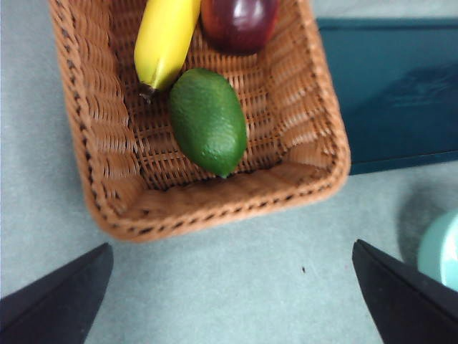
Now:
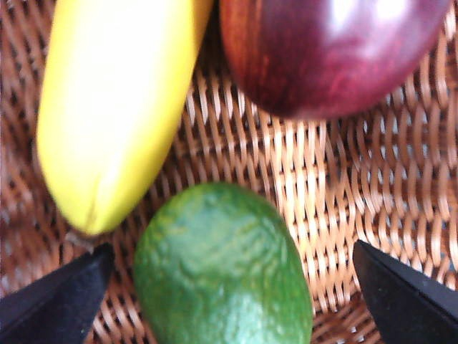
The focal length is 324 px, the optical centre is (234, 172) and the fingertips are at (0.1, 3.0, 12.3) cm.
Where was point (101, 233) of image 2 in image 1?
[157, 88]
